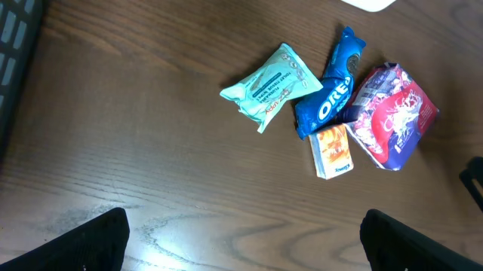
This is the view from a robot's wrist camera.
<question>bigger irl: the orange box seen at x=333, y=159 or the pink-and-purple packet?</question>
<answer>pink-and-purple packet</answer>
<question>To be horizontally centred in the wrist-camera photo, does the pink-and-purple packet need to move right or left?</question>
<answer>left</answer>
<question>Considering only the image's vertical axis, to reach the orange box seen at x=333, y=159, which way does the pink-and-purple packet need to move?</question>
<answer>down</answer>
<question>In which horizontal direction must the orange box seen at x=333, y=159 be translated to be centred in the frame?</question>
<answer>left</answer>
